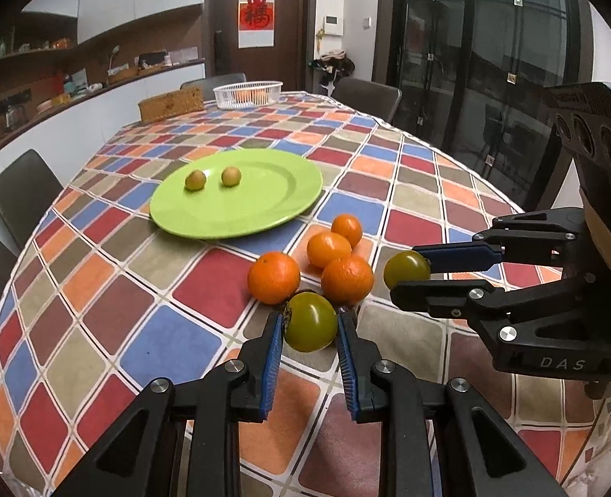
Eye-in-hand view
**Question:** ok so the green tomato at x=310, y=322 and the white basket at x=247, y=94, which one is further away from the camera in this shot
**Answer:** the white basket

**Question:** ok so the spot at pixel x=283, y=198 and the wicker box at x=171, y=104, which one is further away from the camera in this shot
**Answer:** the wicker box at x=171, y=104

**Question:** ok so the green plate at x=267, y=206 and the spot at pixel x=282, y=97, which one is further away from the camera in this shot
**Answer:** the spot at pixel x=282, y=97

**Question:** ok so the spot at pixel x=308, y=55 and the spot at pixel x=256, y=147, which one is further away from the camera in this shot
**Answer:** the spot at pixel x=308, y=55

**Question:** ok so the spot at pixel x=412, y=78 and the spot at pixel x=346, y=95, which one is further away from the camera in this shot
**Answer:** the spot at pixel x=412, y=78

**Question:** Tell me how far it is between the green tomato at x=310, y=322 and the spot at pixel x=346, y=95. I need it in millimeters.
**Answer:** roughly 932 mm

